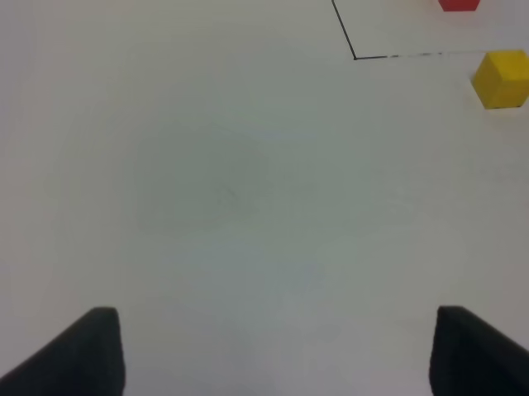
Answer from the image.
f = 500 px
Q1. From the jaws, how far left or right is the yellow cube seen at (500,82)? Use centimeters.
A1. It's 21 cm to the right.

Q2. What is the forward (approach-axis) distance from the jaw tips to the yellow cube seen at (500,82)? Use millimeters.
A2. Estimated 369 mm.

